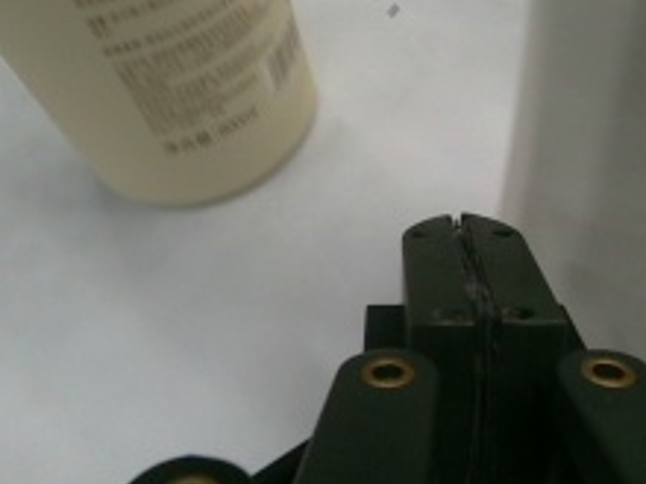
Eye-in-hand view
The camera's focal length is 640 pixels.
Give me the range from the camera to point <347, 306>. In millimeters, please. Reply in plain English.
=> Estimated at 173 millimeters.
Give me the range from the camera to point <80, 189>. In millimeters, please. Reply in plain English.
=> Estimated at 219 millimeters.
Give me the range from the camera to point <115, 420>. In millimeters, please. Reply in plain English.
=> Estimated at 170 millimeters.
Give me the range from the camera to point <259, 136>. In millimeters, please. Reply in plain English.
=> Estimated at 188 millimeters.
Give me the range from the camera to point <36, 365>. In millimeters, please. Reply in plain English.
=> Estimated at 184 millimeters.
